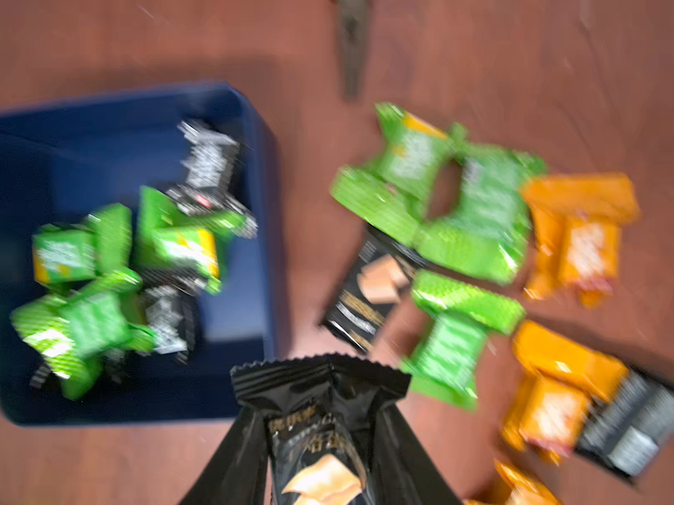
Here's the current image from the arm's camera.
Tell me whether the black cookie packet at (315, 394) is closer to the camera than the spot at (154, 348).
yes
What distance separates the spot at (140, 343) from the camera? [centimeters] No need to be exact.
It's about 20 cm away.
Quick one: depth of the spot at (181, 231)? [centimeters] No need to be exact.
I'd say 20 cm.
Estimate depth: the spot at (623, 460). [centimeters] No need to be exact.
21 cm, roughly.
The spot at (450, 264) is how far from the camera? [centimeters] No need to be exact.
Close to 21 cm.
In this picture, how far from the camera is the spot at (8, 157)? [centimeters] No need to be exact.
About 19 cm from the camera.
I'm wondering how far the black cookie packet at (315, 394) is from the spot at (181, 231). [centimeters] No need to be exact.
It comes to 16 cm.
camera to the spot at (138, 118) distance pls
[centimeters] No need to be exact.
The depth is 19 cm.
